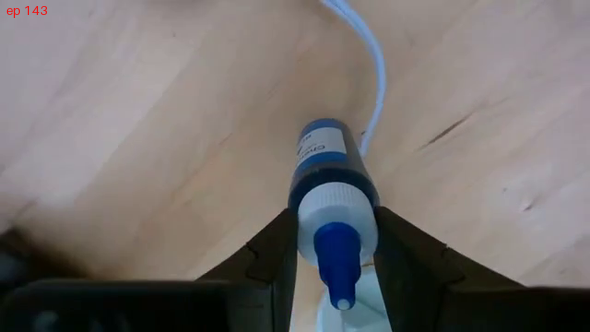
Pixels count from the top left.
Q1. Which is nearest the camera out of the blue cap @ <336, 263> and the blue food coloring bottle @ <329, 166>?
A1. The blue cap.

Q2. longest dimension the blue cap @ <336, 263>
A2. 2.4cm.

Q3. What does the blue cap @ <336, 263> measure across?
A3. 1.1cm.

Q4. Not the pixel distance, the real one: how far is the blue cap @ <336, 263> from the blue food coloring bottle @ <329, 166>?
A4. 3.8cm.

